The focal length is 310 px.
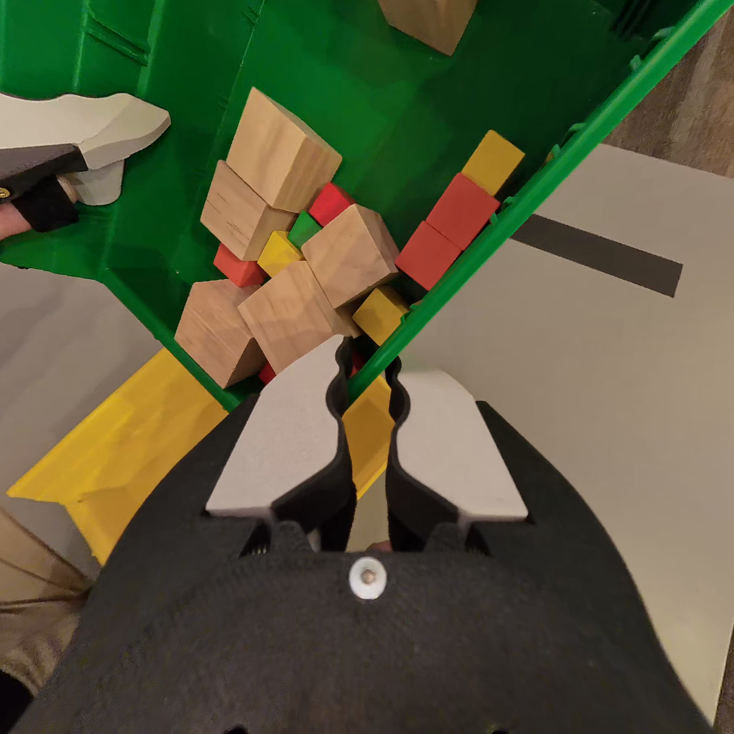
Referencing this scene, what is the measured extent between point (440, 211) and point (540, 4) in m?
0.092

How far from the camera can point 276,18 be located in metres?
0.173

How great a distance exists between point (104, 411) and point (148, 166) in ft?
0.672

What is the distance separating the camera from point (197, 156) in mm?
204

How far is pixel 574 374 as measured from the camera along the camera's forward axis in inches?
13.45

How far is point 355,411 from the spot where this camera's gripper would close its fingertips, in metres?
0.216

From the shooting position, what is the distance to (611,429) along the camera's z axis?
12.71 inches

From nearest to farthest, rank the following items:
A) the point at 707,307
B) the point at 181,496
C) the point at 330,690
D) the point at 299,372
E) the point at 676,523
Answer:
the point at 330,690 → the point at 181,496 → the point at 299,372 → the point at 676,523 → the point at 707,307

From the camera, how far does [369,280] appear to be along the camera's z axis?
0.157 metres

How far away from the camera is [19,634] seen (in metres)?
0.333

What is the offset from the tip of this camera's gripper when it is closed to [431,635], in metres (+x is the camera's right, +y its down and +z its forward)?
(0.009, 0.048, -0.100)

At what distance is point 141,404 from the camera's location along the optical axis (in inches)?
11.74

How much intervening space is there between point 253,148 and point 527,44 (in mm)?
135

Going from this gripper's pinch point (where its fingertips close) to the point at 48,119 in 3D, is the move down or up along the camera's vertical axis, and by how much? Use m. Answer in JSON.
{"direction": "up", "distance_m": 0.102}

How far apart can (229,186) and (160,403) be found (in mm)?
241

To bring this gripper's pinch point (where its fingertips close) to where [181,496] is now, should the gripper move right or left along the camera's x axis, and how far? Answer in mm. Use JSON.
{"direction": "left", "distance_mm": 40}

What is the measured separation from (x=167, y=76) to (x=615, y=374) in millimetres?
450

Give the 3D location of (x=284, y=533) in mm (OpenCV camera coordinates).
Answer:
(-16, 31, 58)

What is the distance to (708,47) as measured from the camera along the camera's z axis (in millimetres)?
1329

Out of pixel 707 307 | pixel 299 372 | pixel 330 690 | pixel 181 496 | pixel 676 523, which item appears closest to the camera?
pixel 330 690

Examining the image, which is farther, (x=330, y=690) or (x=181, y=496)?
(x=181, y=496)

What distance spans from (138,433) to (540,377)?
43.0 cm

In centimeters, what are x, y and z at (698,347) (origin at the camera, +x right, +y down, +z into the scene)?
(36.3, -2.1, 33.7)

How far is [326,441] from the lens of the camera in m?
0.078

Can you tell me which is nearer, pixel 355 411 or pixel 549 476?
pixel 549 476

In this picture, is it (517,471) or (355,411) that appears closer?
(517,471)

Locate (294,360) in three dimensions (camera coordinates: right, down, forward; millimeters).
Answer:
(-41, -4, 175)
